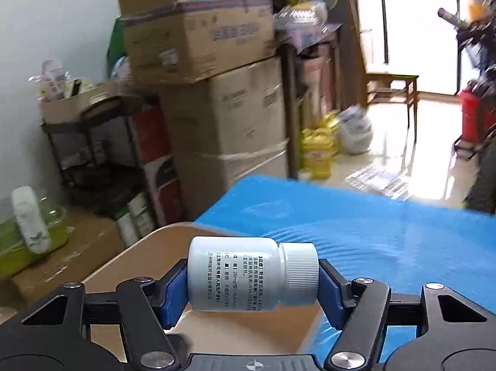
(1) If someone pokes the left side of the bicycle from the camera's perspective, does it slide closer or farther with respect to the small white bottle near (x=233, y=274)?
Solution: Farther
(2) Passing an item from the spot of the bicycle to the spot of the small white bottle near (x=233, y=274), which image direction does it move: left or right?
Solution: Left
(3) If someone denied that the bicycle is farther from the camera than the small white bottle near (x=233, y=274), would they be wrong or right?
Solution: Wrong
(4) Suppose someone stood far beyond both objects, looking straight back toward the camera. Which would be farther from them, the small white bottle near (x=233, y=274) or the bicycle?
Solution: The small white bottle
